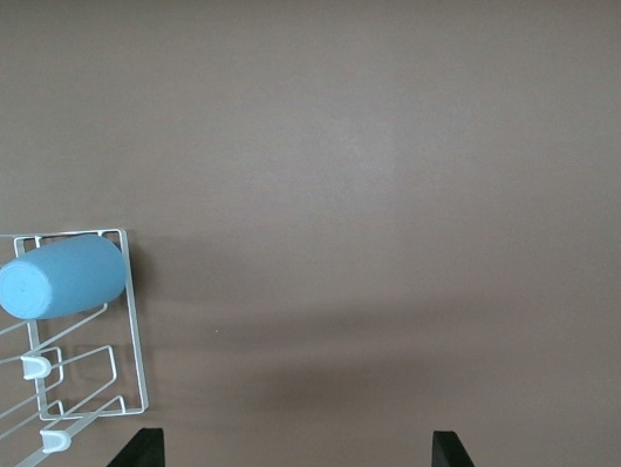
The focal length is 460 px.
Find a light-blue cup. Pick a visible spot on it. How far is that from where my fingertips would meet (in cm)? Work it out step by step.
Where the fingertips would meet: at (300, 438), depth ≈ 16.4 cm
Light-blue cup: at (69, 276), depth ≈ 42.4 cm
Ahead = object depth − fingertip depth = 42.4 − 16.4 = 26.0 cm
Right of the fingertips ≈ -23.4 cm
Down from the fingertips ≈ -5.3 cm
Straight-line distance = √(ahead² + right² + down²) = √(26.0² + (-23.4)² + (-5.3)²) = 35.4 cm
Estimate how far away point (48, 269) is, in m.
0.401
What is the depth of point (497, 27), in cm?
50.3
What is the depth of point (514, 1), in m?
0.499
